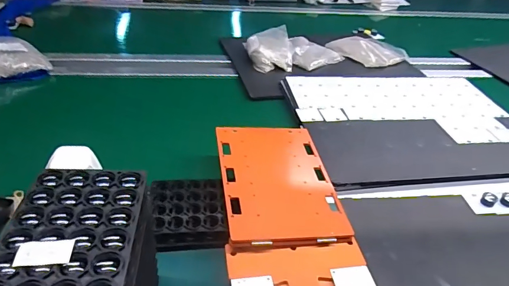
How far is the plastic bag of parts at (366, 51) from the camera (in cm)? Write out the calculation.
Edges: (331, 41), (400, 62)
Actual size ~ 20.6 cm
Size in pixels = sqrt((400 - 331)**2 + (62 - 41)**2) = 72 px
Focal length ~ 380 px
Distance = focal length * actual size / size in pixels = 380 * 20.6 / 72 = 108.7 cm
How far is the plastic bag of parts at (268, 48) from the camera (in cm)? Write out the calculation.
Edges: (244, 48), (291, 48)
Actual size ~ 12.4 cm
Size in pixels = 291 - 244 = 47 px
Distance = focal length * actual size / size in pixels = 380 * 12.4 / 47 = 100.3 cm
